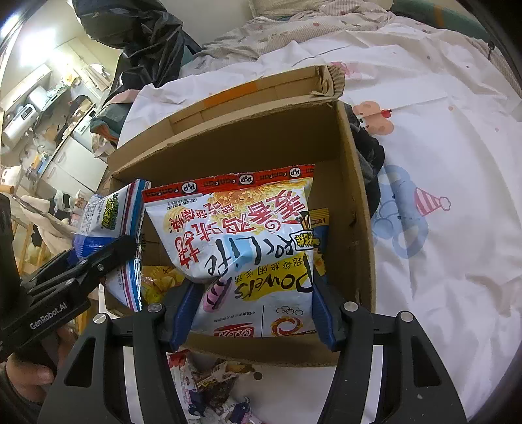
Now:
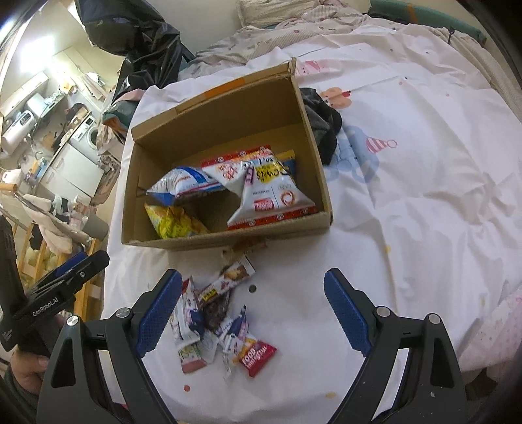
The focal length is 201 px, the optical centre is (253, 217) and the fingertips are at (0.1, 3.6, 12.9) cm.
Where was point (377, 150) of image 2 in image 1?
[427, 211]
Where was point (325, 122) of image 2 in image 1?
[367, 164]
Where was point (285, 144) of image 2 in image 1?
[318, 196]
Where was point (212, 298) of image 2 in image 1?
[212, 384]
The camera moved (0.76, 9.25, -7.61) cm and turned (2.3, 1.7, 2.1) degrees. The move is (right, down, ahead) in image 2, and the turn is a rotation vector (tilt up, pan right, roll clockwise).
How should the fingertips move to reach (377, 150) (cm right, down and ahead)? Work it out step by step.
Same point in image 1: (427, 211)
Lens distortion: too large to triangulate
Depth by eye ~ 24.7 cm
Right of the camera ~ 18.6 cm
Down from the camera ~ -10.0 cm
From the fingertips = (right, down, depth) - fingertips = (18.6, -10.0, 24.7) - (0.1, 3.6, 12.9) = (18.5, -13.6, 11.8) cm
Between the fingers? no
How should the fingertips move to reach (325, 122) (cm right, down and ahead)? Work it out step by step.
Same point in image 1: (367, 164)
Lens distortion: too large to triangulate
Depth by eye ~ 27.0 cm
Right of the camera ~ 11.1 cm
Down from the camera ~ -14.6 cm
From the fingertips = (right, down, depth) - fingertips = (11.1, -14.6, 27.0) - (0.1, 3.6, 12.9) = (11.0, -18.2, 14.1) cm
Between the fingers? no
